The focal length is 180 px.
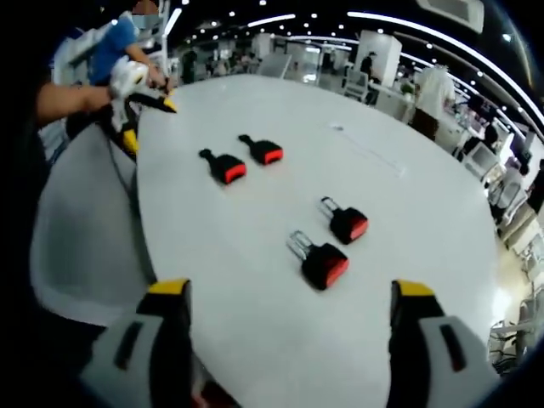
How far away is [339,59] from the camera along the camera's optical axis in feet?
10.057

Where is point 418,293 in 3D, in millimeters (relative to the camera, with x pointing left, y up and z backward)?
(-81, -51, -72)

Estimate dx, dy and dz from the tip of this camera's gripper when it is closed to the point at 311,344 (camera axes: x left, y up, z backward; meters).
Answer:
(-0.032, -0.098, -0.035)

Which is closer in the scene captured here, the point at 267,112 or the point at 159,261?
the point at 159,261

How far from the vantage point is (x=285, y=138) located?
0.470 metres

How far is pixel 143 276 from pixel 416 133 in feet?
4.123

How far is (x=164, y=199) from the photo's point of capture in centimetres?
29.3

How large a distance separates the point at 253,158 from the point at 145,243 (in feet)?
0.933

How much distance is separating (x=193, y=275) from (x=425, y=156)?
2.764 feet

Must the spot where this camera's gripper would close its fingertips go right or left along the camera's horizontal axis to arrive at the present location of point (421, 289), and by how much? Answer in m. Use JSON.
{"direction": "right", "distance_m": 0.082}

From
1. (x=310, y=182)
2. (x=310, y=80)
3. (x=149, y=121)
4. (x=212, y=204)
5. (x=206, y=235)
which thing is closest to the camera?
(x=206, y=235)

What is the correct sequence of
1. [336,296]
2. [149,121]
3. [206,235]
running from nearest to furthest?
[336,296]
[206,235]
[149,121]

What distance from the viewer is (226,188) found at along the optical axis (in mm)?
323

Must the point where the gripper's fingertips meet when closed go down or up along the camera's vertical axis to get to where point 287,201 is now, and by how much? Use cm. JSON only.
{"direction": "up", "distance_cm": 7.1}

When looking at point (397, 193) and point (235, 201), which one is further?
point (397, 193)

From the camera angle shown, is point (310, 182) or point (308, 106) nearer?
point (310, 182)

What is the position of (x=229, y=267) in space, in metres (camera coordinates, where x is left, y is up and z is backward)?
(0.067, -0.080, -0.222)

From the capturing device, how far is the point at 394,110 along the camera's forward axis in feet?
7.006

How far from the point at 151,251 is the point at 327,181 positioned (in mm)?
347

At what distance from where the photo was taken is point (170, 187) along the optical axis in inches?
12.42

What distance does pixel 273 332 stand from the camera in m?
0.170

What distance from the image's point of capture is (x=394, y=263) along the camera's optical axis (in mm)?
236

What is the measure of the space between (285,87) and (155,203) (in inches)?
44.74

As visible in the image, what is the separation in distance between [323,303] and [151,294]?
7.45 inches

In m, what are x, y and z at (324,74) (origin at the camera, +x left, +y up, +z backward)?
(-1.124, 3.347, -3.561)

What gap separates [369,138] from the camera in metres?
0.546

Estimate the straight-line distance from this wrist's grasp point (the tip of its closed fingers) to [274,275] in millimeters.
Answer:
99
